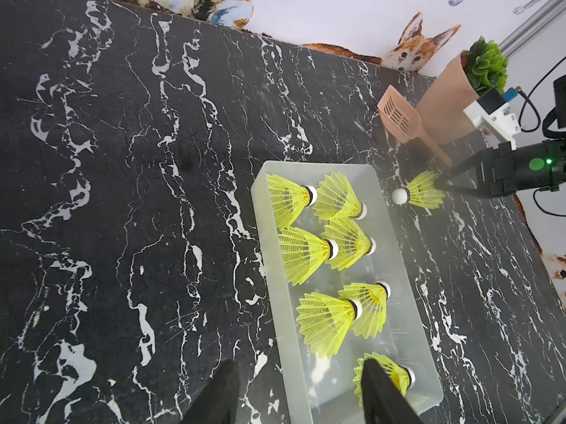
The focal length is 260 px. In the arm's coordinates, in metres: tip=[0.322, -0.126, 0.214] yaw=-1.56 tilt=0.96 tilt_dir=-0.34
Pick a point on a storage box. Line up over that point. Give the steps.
Storage box: pixel (341, 417)
Where the gripper would land: (214, 355)
Gap right in the image ≈ 0.147 m
Gap up in the image ≈ -0.063 m
Image right, in the arm's axes = (cos(yaw), sin(yaw)) = (cos(-1.56), sin(-1.56)) = (0.011, -1.000)
Image up, in the arm's axes = (-sin(yaw), cos(yaw)) = (1.000, 0.011)
Move = gap right · image right + gap up · image up = 0.147 · (0.011, -1.000) + (-0.063) · (1.000, 0.011) = (-0.061, -0.148) m
Target = tip + move = (0.322, -0.126) + (-0.061, -0.148) = (0.261, -0.274) m
Length of the move = √((-0.061)² + (-0.148)²) = 0.160 m
Lined up already (within 0.02 m)? 0.160 ≥ 0.02, so no
